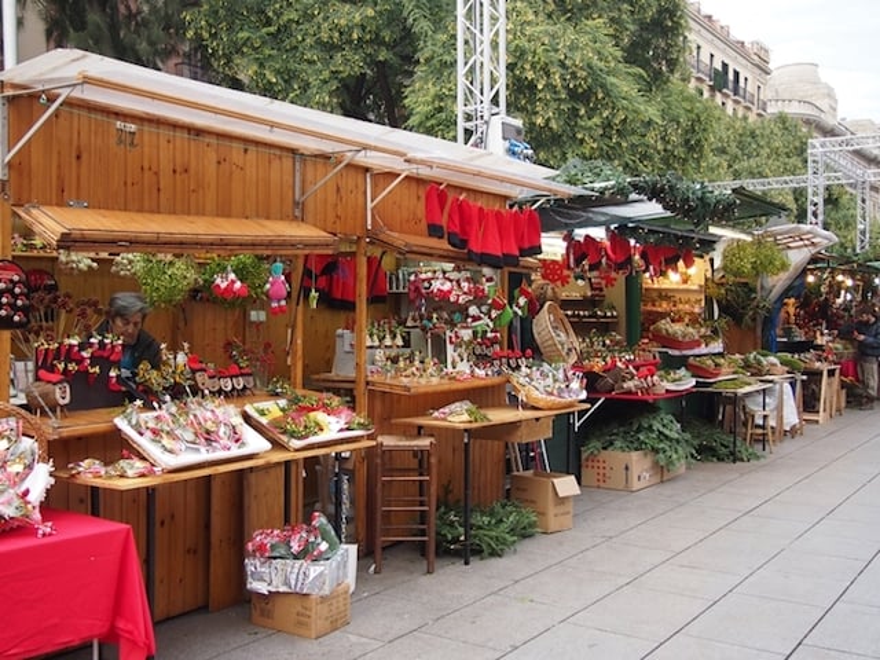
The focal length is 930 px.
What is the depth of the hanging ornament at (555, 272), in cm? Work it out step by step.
Endpoints: (540, 273), (570, 273)
Actual size ≈ 30.8 cm
Size in pixels = 570 - 540 = 30 px
Depth = focal length * actual size / size in pixels = 930 * 30.8 / 30 = 954.8 cm
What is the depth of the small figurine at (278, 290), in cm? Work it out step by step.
Endpoints: (271, 264), (284, 312)
Actual size ≈ 31.6 cm
Size in pixels = sqrt((284 - 271)^2 + (312 - 264)^2) = 50 px
Depth = focal length * actual size / size in pixels = 930 * 31.6 / 50 = 587.8 cm
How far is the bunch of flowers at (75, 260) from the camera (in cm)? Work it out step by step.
Endpoints: (57, 259), (98, 264)
Actual size ≈ 25.7 cm
Size in pixels = sqrt((98 - 57)^2 + (264 - 259)^2) = 41 px
Depth = focal length * actual size / size in pixels = 930 * 25.7 / 41 = 583.0 cm
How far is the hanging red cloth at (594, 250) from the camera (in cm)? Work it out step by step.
Endpoints: (586, 234), (596, 269)
Actual size ≈ 37.6 cm
Size in pixels = sqrt((596 - 586)^2 + (269 - 234)^2) = 36 px
Depth = focal length * actual size / size in pixels = 930 * 37.6 / 36 = 971.3 cm
